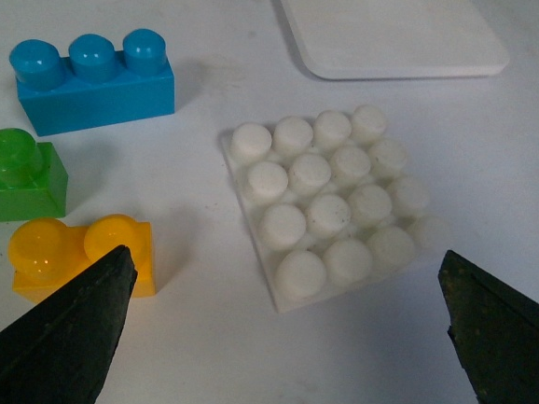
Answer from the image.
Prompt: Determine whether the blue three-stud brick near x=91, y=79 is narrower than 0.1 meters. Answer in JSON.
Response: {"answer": true}

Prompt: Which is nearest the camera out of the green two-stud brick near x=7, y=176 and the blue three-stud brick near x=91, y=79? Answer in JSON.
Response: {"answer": "green two-stud brick"}

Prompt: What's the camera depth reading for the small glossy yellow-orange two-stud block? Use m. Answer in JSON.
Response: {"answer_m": 0.178}

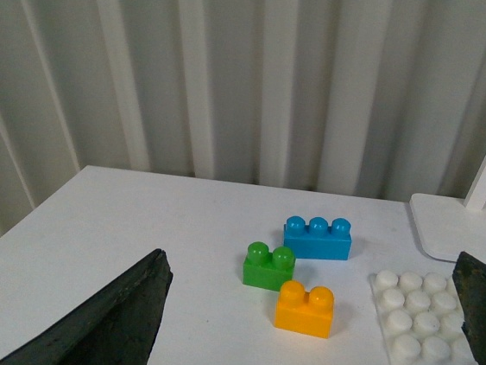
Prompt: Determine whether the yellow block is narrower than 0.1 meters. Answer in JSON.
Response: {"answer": true}

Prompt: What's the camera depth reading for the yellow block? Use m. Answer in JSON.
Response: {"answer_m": 0.387}

